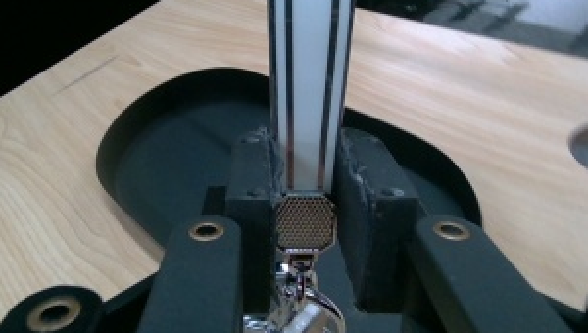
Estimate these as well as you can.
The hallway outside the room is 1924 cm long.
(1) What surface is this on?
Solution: A light wood-grain tabletop
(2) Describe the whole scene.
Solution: A dark gripper is positioned around a pale strap with dark stripes, which has a textured metal clasp and shiny metal hardware at its lower end. Behind it, a dark tray with rounded ends sits on a light wood-grain table.
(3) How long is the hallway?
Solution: The hallway is 1924 cm long.
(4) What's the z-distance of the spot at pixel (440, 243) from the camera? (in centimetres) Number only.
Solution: 7
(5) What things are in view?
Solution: Striped strap with metal clasp, dark tray, gripper
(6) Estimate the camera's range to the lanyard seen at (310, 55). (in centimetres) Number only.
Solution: 8
